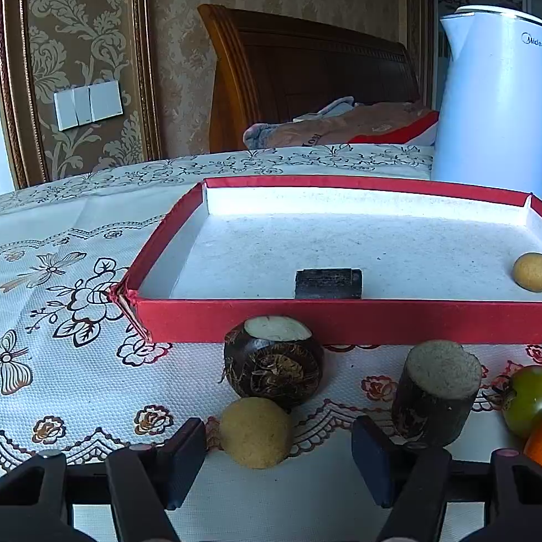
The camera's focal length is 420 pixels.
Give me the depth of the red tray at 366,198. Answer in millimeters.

349 millimeters

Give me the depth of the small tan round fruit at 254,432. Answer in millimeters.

147 millimeters

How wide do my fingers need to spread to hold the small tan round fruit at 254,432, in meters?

0.028 meters

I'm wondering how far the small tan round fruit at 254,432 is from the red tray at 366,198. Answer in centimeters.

26.6 centimeters

